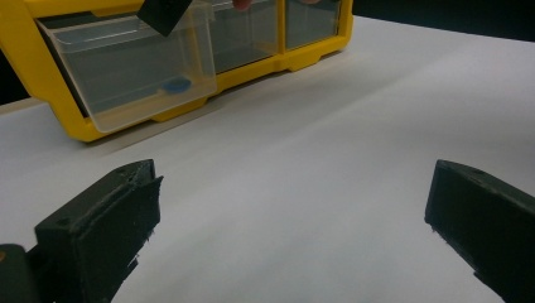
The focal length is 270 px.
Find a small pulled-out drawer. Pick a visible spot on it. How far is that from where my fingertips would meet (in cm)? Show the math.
Where the fingertips would meet: at (290, 169), depth ≈ 11.4 cm
Small pulled-out drawer: at (136, 72), depth ≈ 24.0 cm
Ahead = object depth − fingertip depth = 24.0 − 11.4 = 12.6 cm
Right of the fingertips ≈ -12.5 cm
Down from the fingertips ≈ -7.7 cm
Straight-line distance = √(ahead² + right² + down²) = √(12.6² + (-12.5)² + (-7.7)²) = 19.3 cm
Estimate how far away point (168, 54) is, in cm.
25.0
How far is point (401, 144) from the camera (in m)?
0.24
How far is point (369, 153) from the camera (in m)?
0.23
